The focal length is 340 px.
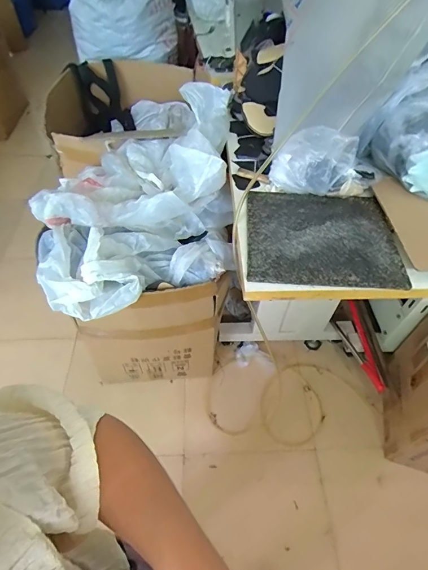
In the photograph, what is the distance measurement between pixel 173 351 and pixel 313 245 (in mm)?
640

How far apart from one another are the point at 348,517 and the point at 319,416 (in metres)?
0.330

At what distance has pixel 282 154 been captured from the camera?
0.942 metres

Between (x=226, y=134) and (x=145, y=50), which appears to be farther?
(x=145, y=50)

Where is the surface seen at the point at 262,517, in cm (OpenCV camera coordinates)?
(15.8, 76.4, 112.2)

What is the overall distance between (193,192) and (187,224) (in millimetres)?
118

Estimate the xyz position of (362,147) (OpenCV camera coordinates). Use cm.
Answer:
(45.0, -41.7, 103.4)

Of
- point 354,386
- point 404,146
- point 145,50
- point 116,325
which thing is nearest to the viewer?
point 404,146

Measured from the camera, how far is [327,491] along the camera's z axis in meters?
1.172

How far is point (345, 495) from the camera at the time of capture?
3.822 feet

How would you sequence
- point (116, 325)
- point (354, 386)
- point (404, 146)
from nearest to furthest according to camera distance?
1. point (404, 146)
2. point (116, 325)
3. point (354, 386)

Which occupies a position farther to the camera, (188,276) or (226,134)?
(226,134)

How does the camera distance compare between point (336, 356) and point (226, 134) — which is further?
point (336, 356)

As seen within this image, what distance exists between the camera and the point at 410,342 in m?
1.296

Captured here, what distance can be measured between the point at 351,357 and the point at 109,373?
104.8 cm

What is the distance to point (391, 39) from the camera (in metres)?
0.721

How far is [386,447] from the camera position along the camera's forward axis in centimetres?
124.7

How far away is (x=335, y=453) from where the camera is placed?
4.101 feet

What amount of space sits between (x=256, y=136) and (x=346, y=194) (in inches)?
14.46

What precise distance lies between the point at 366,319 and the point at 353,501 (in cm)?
65.8

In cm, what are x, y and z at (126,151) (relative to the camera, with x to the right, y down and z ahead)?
(-30.9, -47.3, 121.2)

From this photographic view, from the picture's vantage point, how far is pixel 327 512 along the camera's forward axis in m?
1.113

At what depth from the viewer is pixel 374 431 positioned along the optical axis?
130.4 centimetres
